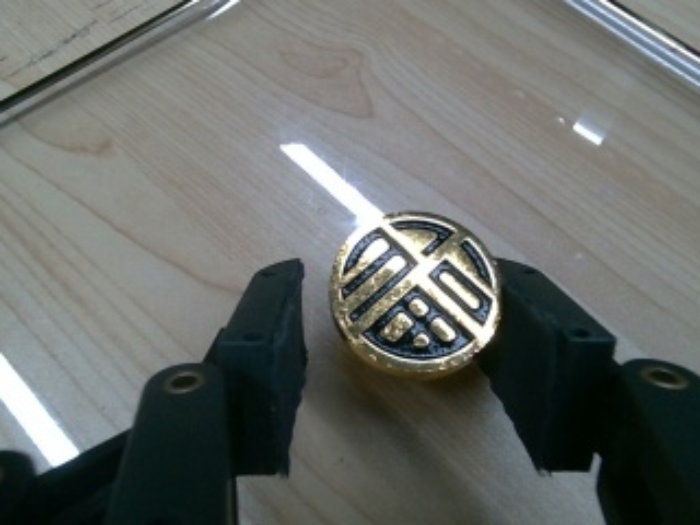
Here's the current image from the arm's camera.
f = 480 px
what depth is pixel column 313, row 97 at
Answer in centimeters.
The depth is 14.5 centimeters.
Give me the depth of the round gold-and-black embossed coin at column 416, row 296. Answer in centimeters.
The depth is 8.5 centimeters.
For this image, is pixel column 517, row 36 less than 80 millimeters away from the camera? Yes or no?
no
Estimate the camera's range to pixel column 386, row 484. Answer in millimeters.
About 101 millimeters from the camera.
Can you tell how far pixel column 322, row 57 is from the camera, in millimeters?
Somewhere near 152 millimeters.
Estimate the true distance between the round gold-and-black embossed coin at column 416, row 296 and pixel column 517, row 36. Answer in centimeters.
It comes to 11.8 centimeters.
